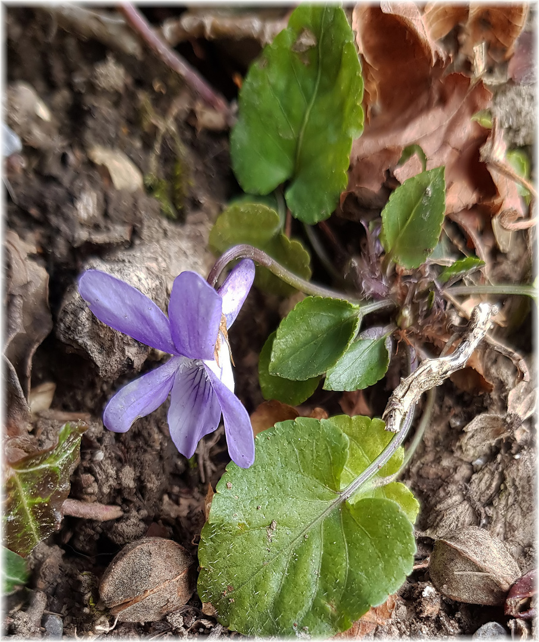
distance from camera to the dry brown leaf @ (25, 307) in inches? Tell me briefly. 3.2 inches.
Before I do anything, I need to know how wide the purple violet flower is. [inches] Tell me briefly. Around 0.7 inches, I'd say.
